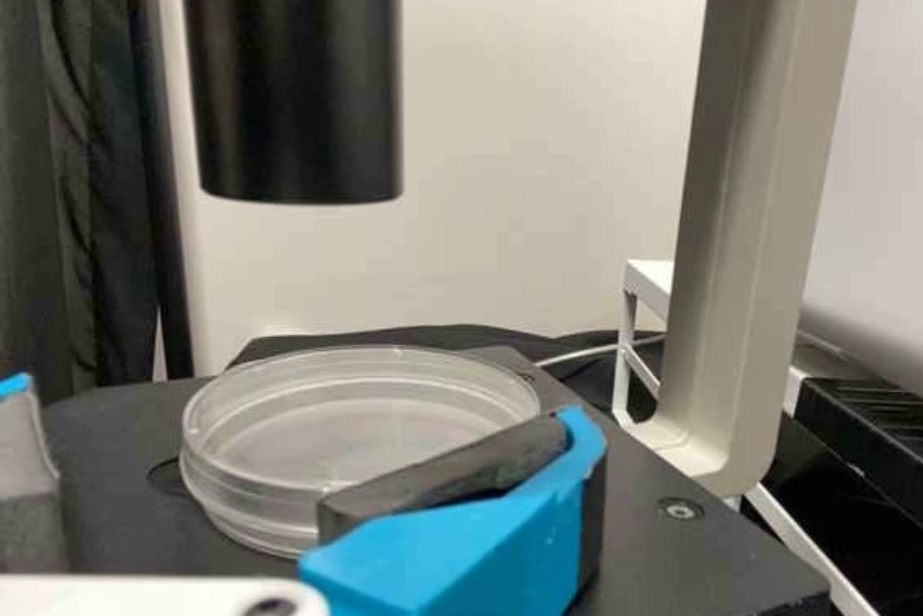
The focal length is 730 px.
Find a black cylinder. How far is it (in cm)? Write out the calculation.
Location: (291, 35)
Edges: (191, 81), (397, 78)
Span in pixels = sqrt((397 - 191)^2 + (81 - 78)^2) = 206 px
True span: about 4.0 cm
Distance from the camera = focal length * true span / span in pixels = 730 * 4.0 / 206 = 14.2 cm
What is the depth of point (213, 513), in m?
0.164
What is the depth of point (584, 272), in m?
0.845
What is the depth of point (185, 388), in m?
0.238
